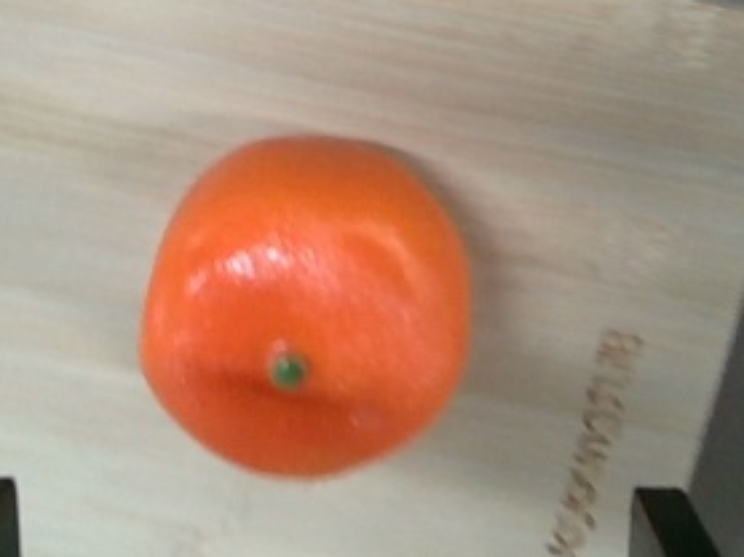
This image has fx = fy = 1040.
- Would you mind estimating how wide the orange is?
- 6.9 cm
